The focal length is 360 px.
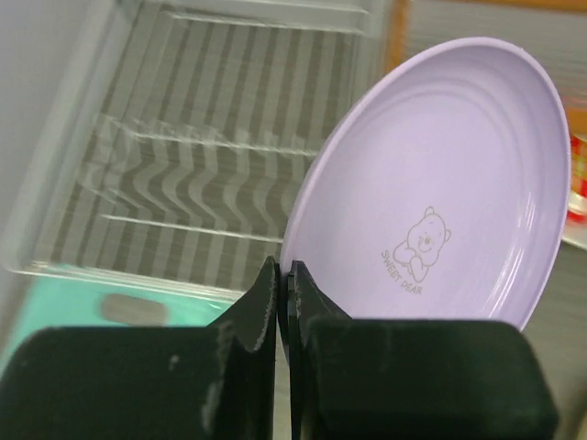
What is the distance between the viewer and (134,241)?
42.1 centimetres

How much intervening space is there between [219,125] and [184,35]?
0.495 ft

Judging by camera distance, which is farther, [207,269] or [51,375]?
[207,269]

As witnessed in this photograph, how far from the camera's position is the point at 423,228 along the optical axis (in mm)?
185

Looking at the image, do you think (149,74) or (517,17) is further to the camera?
(149,74)

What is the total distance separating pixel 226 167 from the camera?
0.444 metres

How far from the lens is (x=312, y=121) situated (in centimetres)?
45.6

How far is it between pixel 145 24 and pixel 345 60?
0.283 m

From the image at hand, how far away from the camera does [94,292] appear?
40.7cm

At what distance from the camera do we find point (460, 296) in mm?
210

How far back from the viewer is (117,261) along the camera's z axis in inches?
16.33

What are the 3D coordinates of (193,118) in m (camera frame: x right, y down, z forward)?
(-0.130, -0.133, 0.461)

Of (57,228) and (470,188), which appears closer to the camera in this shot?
(470,188)

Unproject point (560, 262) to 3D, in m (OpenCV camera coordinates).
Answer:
(0.301, 0.046, 0.403)

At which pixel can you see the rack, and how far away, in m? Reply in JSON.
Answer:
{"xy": [184, 137], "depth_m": 0.453}

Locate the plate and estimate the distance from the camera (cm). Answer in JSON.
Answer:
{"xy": [431, 183], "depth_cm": 17.9}

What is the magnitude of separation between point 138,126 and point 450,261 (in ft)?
1.348

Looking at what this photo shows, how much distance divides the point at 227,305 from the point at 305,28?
38.0 centimetres

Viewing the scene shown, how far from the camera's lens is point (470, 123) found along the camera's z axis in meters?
0.175
